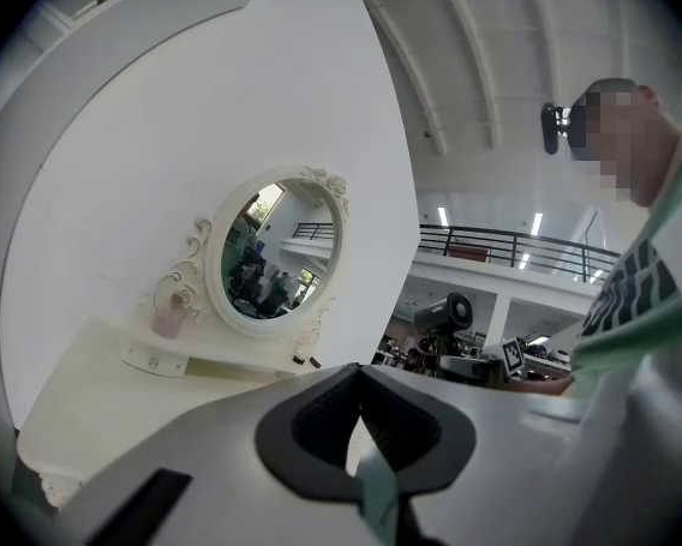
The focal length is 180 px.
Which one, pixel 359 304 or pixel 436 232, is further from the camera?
pixel 436 232

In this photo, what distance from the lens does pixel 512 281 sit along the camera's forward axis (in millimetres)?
2182

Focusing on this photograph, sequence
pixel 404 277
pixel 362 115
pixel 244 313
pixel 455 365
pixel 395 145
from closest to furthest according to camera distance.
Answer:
pixel 455 365
pixel 244 313
pixel 362 115
pixel 395 145
pixel 404 277

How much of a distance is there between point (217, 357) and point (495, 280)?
345.5 cm

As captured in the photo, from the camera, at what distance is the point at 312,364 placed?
771mm

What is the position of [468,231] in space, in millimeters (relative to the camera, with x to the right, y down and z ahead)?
(2662, -899, 3243)

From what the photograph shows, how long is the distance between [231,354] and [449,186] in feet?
18.455

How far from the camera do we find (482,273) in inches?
100.72

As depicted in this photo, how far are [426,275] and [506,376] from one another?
131.75 inches

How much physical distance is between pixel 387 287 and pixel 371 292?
0.208 metres

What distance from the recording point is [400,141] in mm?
1077

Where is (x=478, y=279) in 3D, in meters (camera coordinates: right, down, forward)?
(2.307, 0.094, 2.581)

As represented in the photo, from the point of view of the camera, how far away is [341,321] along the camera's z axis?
0.950 m

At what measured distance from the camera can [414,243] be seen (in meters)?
1.505

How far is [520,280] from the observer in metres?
2.083

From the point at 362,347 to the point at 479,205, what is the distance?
5310 millimetres

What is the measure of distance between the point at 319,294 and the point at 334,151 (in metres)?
0.636

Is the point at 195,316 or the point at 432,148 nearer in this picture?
the point at 195,316

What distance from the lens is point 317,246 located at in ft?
2.652

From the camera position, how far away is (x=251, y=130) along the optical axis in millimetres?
471

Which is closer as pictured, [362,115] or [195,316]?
[195,316]

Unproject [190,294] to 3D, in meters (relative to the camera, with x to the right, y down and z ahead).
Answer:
(-0.437, 0.060, 0.444)

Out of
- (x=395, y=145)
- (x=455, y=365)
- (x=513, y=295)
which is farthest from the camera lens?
(x=513, y=295)
